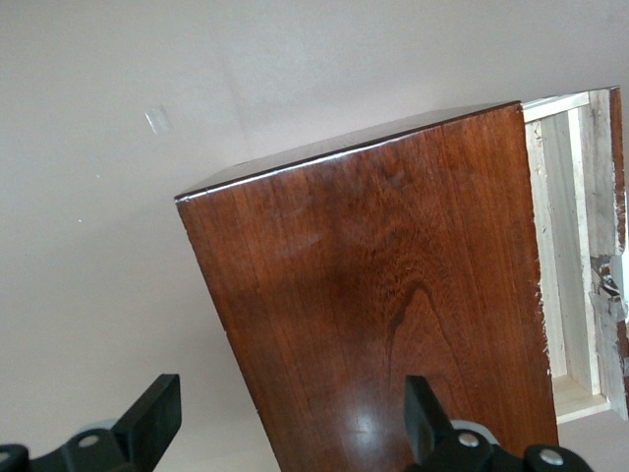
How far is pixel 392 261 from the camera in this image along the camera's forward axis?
0.293 meters

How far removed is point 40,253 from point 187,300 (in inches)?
7.54

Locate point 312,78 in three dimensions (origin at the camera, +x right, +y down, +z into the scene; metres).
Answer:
(-0.006, -0.188, 0.440)

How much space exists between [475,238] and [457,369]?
0.116 m

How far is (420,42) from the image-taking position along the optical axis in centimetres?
43.5

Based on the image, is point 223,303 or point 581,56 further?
point 581,56

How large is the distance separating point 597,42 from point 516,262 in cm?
33.5

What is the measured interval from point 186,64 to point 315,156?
258mm

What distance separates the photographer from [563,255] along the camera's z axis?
0.376m

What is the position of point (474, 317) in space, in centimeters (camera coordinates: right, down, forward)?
(12.8, 6.3, 31.0)

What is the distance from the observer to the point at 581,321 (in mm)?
381

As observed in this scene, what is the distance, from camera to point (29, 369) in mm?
526

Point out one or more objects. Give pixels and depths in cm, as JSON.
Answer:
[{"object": "drawer", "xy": [575, 247], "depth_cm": 35.8}]

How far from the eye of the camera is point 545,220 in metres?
0.380

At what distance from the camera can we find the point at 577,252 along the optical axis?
357 mm

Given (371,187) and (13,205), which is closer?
(371,187)

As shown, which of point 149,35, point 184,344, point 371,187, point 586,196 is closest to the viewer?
point 371,187

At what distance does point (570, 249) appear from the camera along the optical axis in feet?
1.195
